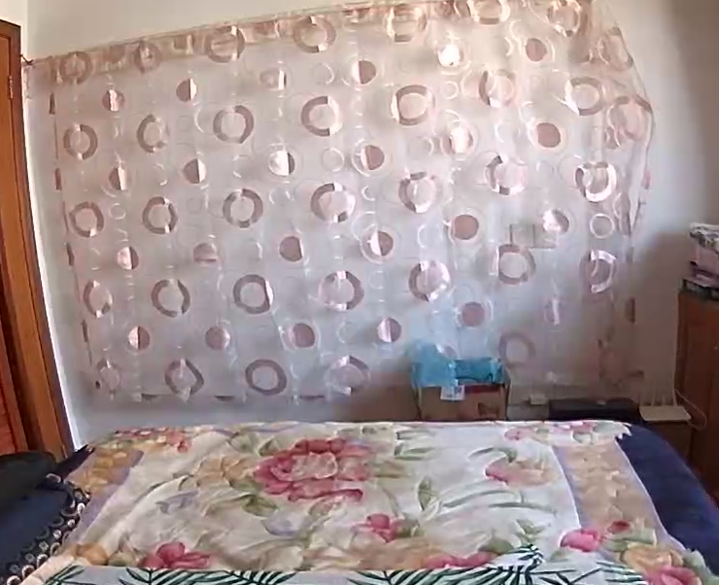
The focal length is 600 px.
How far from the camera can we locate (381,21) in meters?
1.977

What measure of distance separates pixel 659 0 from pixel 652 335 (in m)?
1.277

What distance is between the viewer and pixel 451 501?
1083mm

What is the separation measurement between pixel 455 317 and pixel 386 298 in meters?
0.246

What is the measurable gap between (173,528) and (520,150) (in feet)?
5.260

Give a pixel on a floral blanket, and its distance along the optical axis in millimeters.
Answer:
[349,492], 1146 millimeters

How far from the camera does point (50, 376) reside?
7.076 ft

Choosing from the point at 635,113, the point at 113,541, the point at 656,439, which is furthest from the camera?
the point at 635,113

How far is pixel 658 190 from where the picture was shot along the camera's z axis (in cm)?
195.6

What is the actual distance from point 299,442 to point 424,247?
910mm

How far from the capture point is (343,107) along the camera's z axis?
2029 mm

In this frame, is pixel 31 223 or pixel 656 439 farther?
pixel 31 223

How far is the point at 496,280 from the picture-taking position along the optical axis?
2058mm

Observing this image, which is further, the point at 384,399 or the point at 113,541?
the point at 384,399

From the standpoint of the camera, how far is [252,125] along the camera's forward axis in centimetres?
206.1

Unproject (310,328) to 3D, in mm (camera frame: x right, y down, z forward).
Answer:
(-172, 128, 2135)

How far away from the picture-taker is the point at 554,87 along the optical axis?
6.373ft

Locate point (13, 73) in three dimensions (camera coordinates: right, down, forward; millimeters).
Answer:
(-1314, -949, 1996)
